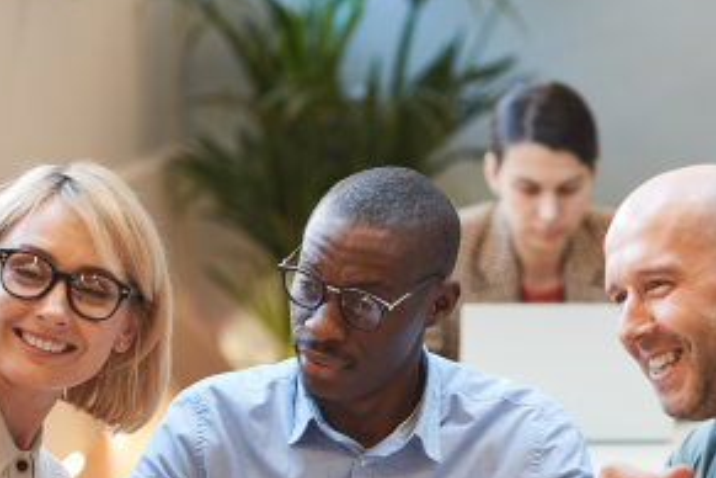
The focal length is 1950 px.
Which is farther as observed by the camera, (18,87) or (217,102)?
(217,102)

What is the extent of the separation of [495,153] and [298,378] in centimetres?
167

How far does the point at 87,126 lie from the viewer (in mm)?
5198

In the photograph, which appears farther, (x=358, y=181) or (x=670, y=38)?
(x=670, y=38)

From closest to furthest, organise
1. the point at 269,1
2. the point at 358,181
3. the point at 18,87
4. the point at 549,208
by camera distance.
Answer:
the point at 358,181 < the point at 549,208 < the point at 18,87 < the point at 269,1

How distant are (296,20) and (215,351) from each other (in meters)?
1.20

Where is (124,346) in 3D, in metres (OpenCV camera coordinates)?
(-0.29, 0.13, 2.43)

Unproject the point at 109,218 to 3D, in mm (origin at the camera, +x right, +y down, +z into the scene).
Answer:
(-299, -25, 2343)

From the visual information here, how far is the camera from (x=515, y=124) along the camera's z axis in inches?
160

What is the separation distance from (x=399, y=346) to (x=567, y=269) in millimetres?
1559

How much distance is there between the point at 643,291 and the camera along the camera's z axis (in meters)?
2.13

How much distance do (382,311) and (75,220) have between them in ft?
1.39

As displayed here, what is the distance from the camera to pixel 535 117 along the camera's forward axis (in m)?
4.04

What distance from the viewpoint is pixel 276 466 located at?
8.37 ft

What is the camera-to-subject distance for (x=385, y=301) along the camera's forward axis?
2.52m

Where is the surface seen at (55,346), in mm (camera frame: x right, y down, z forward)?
(-359, 127, 2306)

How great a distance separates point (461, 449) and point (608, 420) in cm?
96

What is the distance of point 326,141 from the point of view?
5533mm

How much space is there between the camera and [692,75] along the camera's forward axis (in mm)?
5777

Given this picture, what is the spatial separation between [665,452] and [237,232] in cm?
285

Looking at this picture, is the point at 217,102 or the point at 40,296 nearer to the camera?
the point at 40,296

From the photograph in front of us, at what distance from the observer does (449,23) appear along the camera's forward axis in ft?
19.2

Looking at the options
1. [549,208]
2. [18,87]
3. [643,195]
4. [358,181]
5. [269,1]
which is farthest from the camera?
[269,1]
